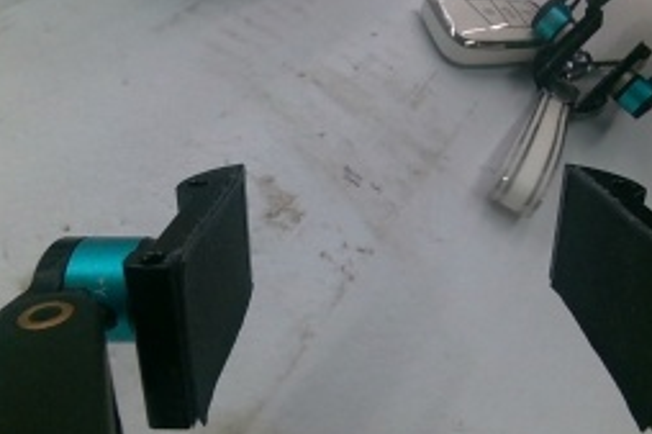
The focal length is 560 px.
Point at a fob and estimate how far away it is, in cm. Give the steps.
Pixel: (476, 26)
Endpoints: (429, 30), (532, 30)
Apparent size = 532 - 429 = 103 px
True size ~ 5.0 cm
Depth = focal length * true size / apparent size = 560 * 5.0 / 103 = 27.2 cm
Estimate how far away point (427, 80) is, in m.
0.249
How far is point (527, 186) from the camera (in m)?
0.215
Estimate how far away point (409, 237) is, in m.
0.199
